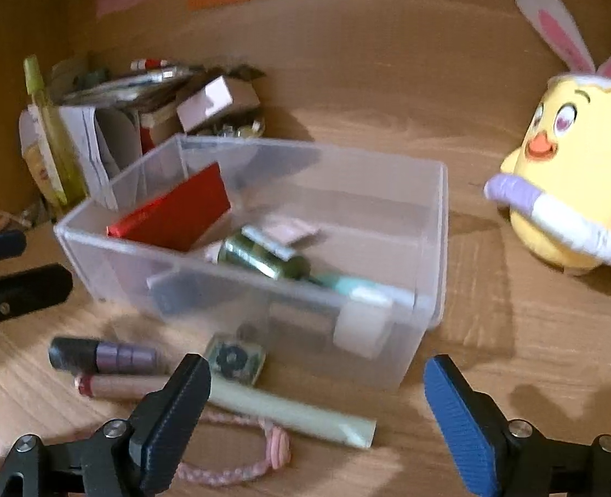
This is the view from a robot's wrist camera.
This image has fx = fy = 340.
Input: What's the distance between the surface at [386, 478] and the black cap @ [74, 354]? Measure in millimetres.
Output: roughly 207 millimetres
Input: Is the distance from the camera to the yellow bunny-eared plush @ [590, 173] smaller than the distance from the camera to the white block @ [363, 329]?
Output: no
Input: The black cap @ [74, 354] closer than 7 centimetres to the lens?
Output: no
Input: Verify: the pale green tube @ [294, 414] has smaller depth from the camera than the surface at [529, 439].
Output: no
